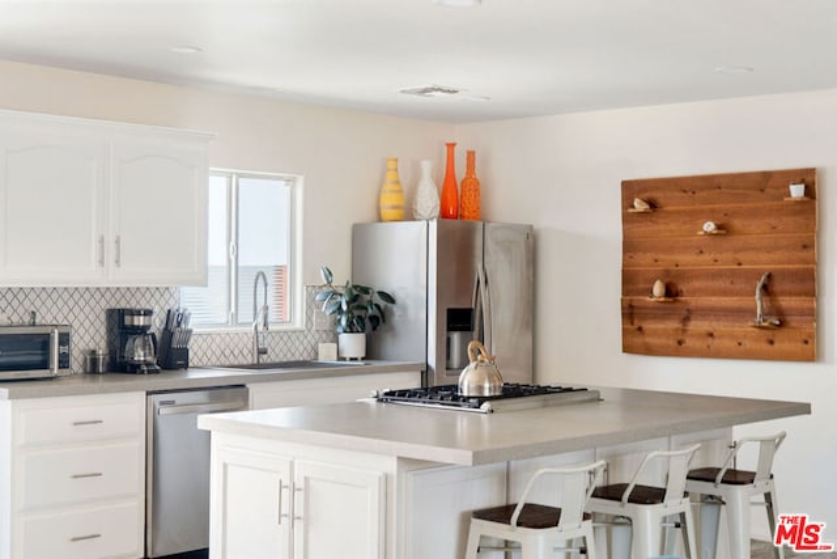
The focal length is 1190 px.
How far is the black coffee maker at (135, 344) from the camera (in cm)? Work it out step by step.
Endpoints: (132, 308), (132, 373)
True size ~ 32.2 cm
Size in the image = 373 - 308 = 65 px
Distance from the camera = focal length * true size / size in the image = 1190 * 32.2 / 65 = 589.5 cm
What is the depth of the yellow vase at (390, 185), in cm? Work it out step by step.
Endpoints: (392, 157), (391, 221)
True size ~ 39.0 cm
Size in the image = sqrt((392 - 391)**2 + (221 - 157)**2) = 64 px
Distance from the camera = focal length * true size / size in the image = 1190 * 39.0 / 64 = 725.2 cm
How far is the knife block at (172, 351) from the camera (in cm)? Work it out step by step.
Endpoints: (177, 328), (177, 369)
True size ~ 20.9 cm
Size in the image = 369 - 328 = 41 px
Distance from the camera = focal length * true size / size in the image = 1190 * 20.9 / 41 = 606.6 cm
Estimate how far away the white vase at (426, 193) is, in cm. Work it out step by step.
Endpoints: (426, 159), (426, 219)
True size ~ 36.6 cm
Size in the image = 219 - 159 = 60 px
Distance from the camera = focal length * true size / size in the image = 1190 * 36.6 / 60 = 725.9 cm
